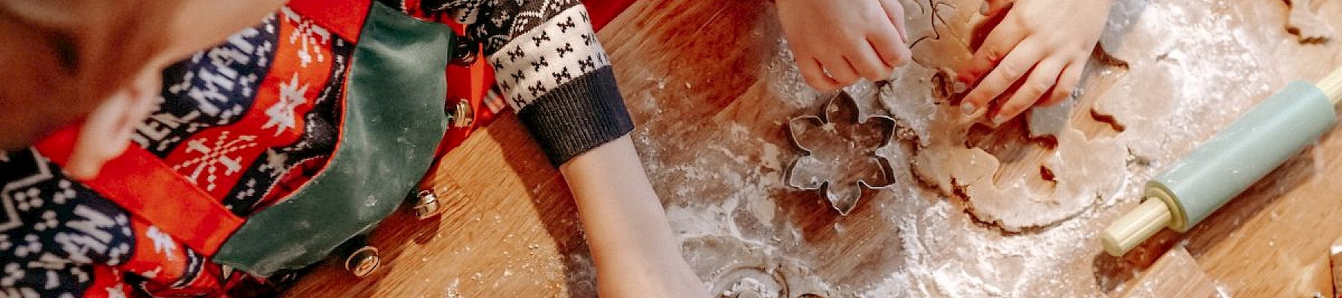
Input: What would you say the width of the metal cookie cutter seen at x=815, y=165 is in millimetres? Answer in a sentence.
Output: The span of the metal cookie cutter seen at x=815, y=165 from edge to edge is 75 millimetres.
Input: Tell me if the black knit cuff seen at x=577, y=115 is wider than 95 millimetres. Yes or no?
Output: no
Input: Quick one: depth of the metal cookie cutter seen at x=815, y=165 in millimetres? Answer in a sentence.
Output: From the lens, the metal cookie cutter seen at x=815, y=165 is about 668 millimetres away.
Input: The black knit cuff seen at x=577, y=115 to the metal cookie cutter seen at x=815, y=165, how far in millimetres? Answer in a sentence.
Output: The distance from the black knit cuff seen at x=577, y=115 to the metal cookie cutter seen at x=815, y=165 is 165 millimetres.
